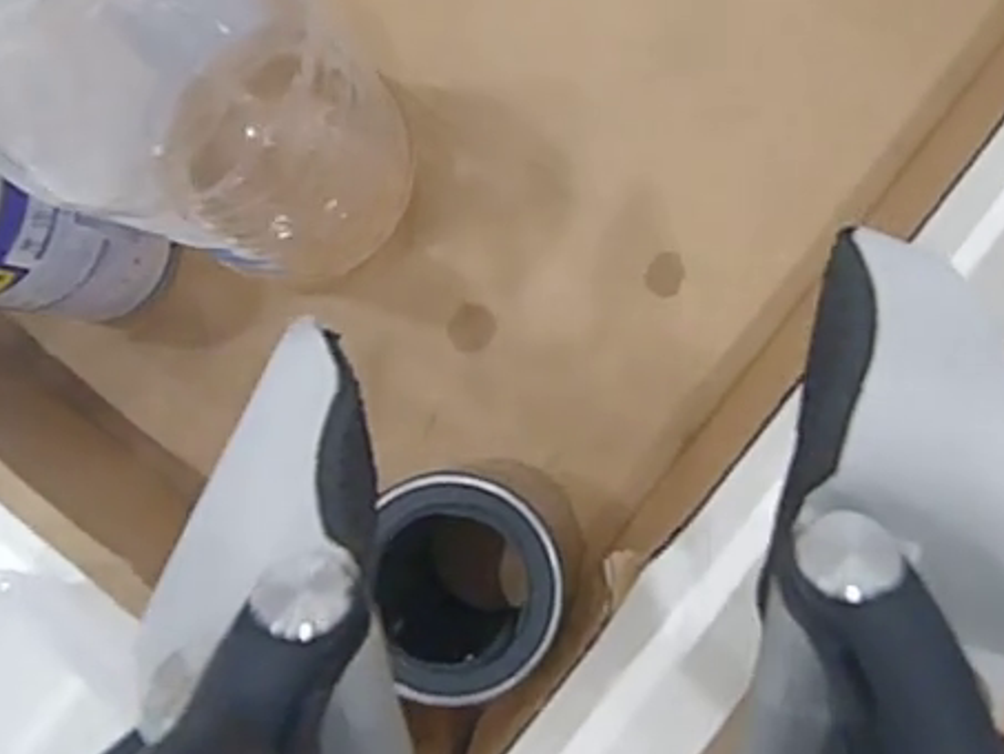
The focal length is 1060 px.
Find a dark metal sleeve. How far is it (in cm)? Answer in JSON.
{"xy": [470, 593], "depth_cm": 28.0}
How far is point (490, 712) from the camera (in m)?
0.255
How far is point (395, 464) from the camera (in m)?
0.303
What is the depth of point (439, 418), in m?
0.303
